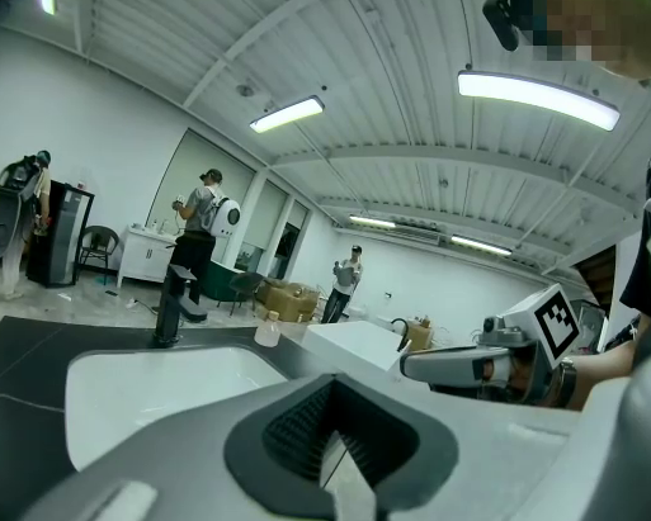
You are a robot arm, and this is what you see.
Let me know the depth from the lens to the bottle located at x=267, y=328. Maybe 0.56 metres.
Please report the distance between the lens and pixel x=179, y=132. It's about 2.32 metres away.
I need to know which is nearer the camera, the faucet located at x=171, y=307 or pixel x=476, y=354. Pixel x=476, y=354 is closest.
